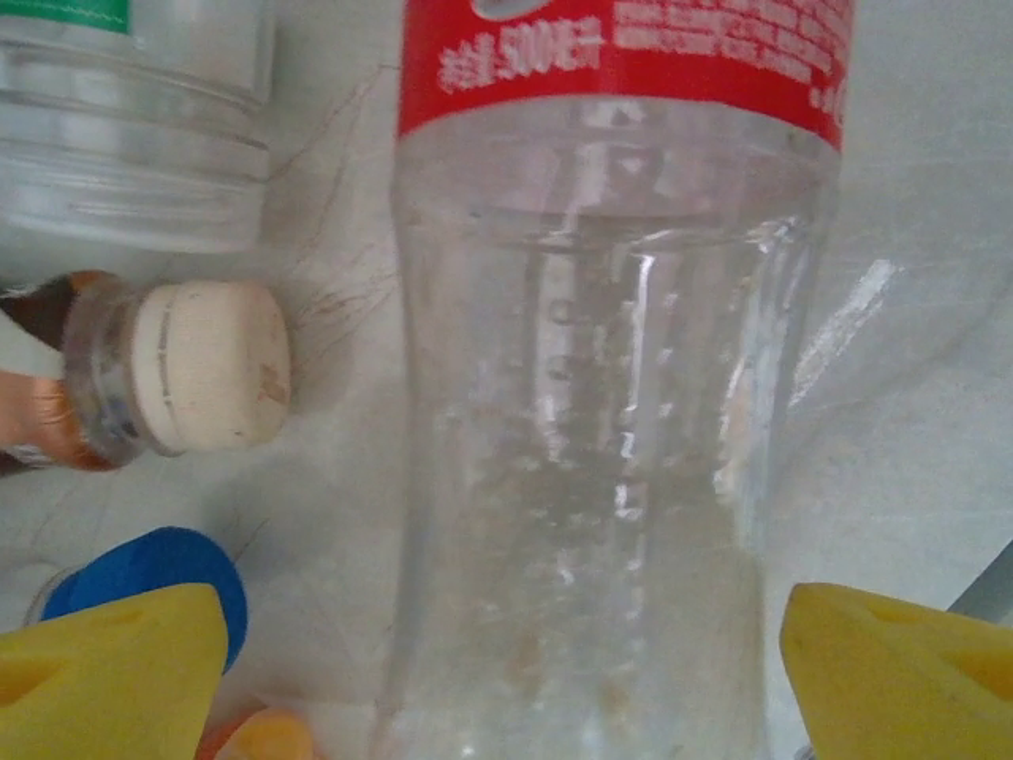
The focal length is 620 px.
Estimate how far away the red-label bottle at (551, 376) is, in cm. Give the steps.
True span ≈ 7.8 cm
Edges: (409, 372), (788, 385)
Span in the image = √((788 - 409)² + (385 - 372)²) = 379 px
Depth = focal length × true span / span in the image = 620 × 7.8 / 379 = 12.8 cm
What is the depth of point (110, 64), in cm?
8.6
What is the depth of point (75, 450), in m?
0.107
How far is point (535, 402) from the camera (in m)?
0.122
